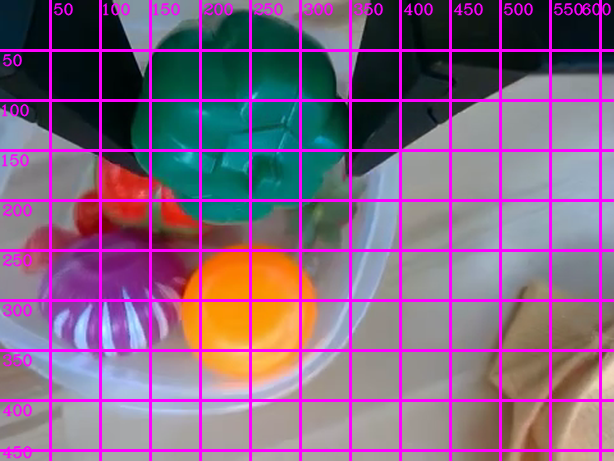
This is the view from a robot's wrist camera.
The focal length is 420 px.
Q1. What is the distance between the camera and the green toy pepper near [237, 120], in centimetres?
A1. 7.9 centimeters

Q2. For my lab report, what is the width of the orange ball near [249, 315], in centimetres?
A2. 5.2 centimeters

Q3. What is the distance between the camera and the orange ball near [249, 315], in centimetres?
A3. 15.2 centimeters

